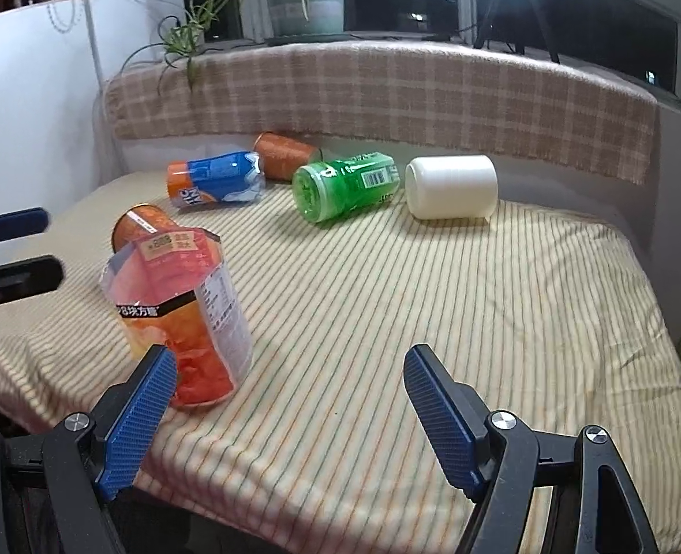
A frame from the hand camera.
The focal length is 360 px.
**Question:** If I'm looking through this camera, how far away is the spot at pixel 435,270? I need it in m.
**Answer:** 0.328 m.

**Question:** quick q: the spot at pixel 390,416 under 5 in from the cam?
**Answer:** No.

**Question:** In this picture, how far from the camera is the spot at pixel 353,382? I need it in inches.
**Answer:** 9.2 in.

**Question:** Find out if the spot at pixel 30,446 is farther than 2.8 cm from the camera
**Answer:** Yes.

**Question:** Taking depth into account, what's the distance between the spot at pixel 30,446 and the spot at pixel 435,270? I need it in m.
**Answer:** 0.322 m.

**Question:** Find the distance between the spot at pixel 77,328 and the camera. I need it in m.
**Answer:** 0.261 m.

